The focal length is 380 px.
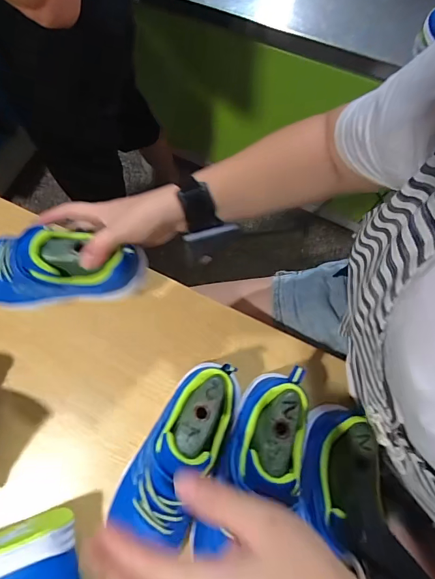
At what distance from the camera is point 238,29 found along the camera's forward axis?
2.443 feet

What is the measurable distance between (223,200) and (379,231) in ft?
0.58

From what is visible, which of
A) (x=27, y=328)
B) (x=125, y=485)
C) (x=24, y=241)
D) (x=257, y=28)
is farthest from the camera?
(x=257, y=28)

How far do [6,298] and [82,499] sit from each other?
0.25 metres

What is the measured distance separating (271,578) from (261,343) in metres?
0.28

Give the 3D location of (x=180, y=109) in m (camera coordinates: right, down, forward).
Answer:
(-0.098, -0.480, 0.952)

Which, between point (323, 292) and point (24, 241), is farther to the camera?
point (323, 292)

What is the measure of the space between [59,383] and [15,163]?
0.98m

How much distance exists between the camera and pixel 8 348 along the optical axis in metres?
0.50

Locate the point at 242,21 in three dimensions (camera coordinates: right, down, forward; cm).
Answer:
(5.2, -55.5, 72.2)

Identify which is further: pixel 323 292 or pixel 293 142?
pixel 323 292

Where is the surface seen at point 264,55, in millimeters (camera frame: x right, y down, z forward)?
(111, -552, 836)

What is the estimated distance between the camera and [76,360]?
0.50m

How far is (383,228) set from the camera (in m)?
0.32

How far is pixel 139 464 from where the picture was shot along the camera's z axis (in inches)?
17.03

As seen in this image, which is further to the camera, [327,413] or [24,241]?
[327,413]

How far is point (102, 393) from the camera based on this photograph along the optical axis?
0.49 meters

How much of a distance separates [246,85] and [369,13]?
0.30m

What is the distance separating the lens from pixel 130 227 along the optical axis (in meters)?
0.39

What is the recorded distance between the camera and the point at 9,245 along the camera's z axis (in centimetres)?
42.4

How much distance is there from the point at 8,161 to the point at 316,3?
39.14 inches

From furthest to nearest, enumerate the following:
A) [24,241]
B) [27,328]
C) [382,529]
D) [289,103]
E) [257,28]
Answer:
[289,103], [257,28], [27,328], [24,241], [382,529]

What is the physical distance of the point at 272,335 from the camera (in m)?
0.51
